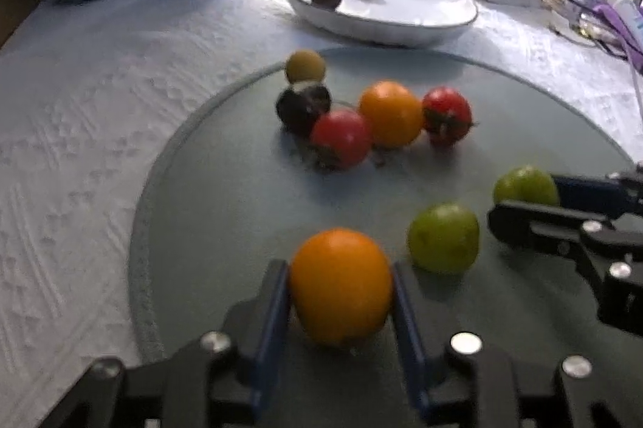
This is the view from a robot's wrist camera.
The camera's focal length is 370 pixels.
> Which horizontal direction should the green fruit located at (442, 237) be moved so that it is in the centre of the image, not off to one side?
A. right B. left
B. left
> Relative to the camera, is the white bowl located at (408, 9) closer or farther than the green fruit located at (442, 237)?
A. farther B. closer
A. farther
> For reaching the green fruit located at (442, 237), does the white bowl located at (408, 9) go up or down in the picture?
A. up B. down
B. down
> Does the green fruit located at (442, 237) measure under 1 centimeter across?
A. No B. Yes
A. No
